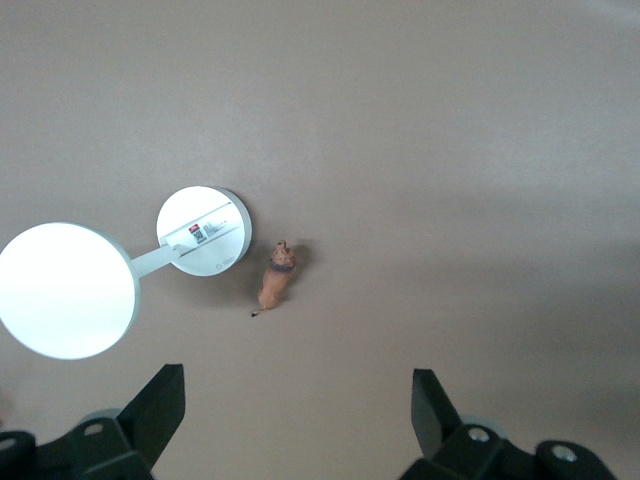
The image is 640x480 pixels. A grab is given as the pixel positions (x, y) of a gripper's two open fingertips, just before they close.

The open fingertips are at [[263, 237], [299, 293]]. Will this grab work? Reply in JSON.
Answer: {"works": true}

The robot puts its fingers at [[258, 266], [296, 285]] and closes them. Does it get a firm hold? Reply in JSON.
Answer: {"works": true}

